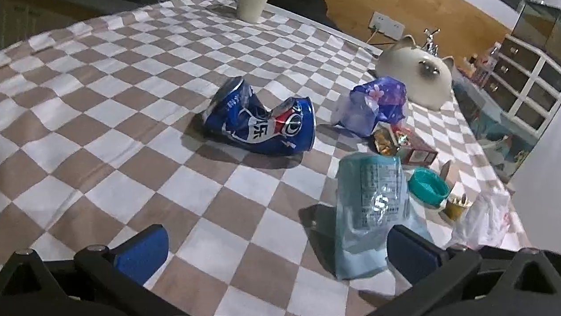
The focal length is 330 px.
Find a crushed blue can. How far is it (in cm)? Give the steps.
Pixel: (259, 123)
Endpoints: (210, 103), (315, 135)
Size in the image = sqrt((315 - 210)^2 + (135 - 103)^2) = 110 px
Real size: about 10.0 cm
Depth = focal length * real size / size in the image = 330 * 10.0 / 110 = 30.0 cm
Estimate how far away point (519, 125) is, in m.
1.033
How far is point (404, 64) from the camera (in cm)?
62.9
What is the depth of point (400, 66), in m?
0.635
